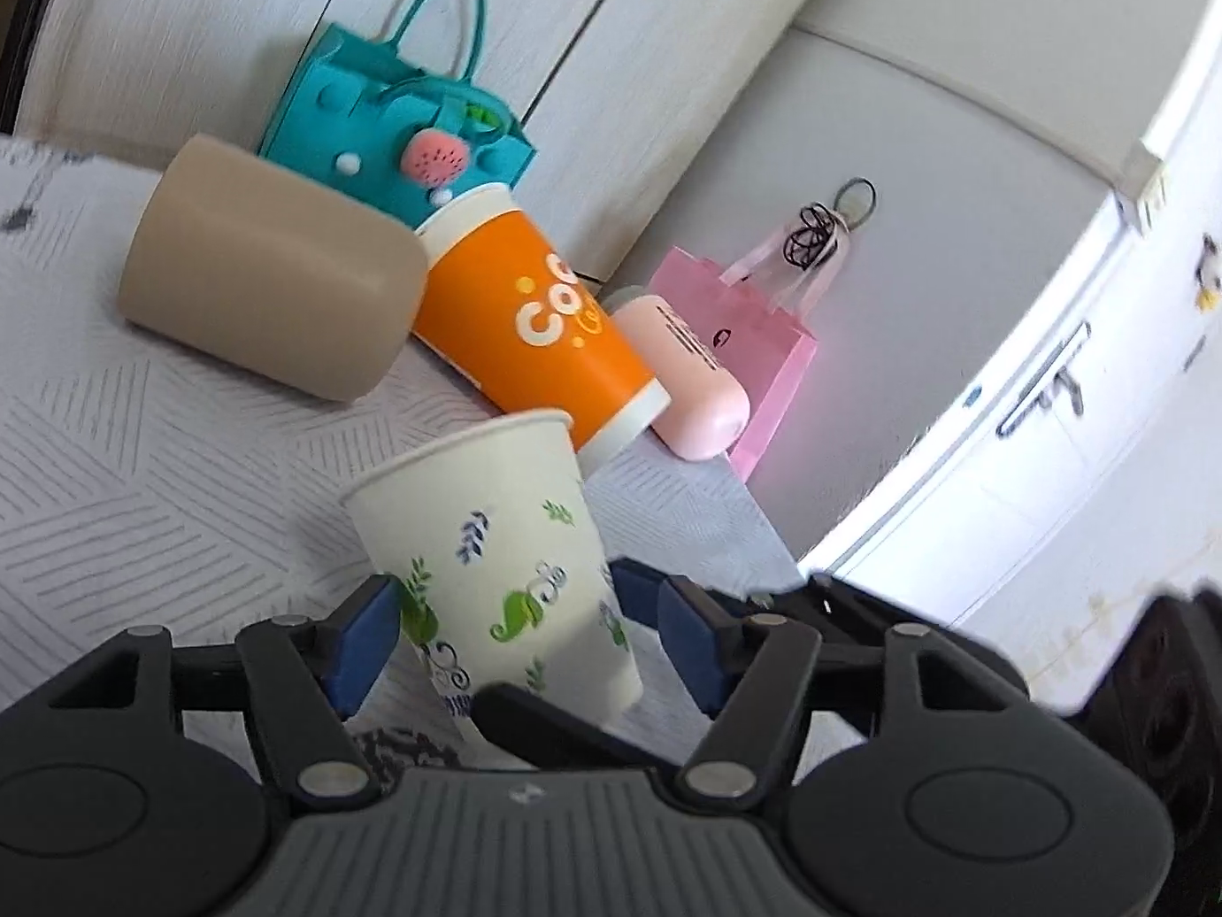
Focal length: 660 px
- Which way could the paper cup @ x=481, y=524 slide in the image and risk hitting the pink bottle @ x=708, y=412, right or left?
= right
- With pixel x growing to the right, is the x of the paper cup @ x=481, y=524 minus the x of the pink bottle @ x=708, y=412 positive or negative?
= negative
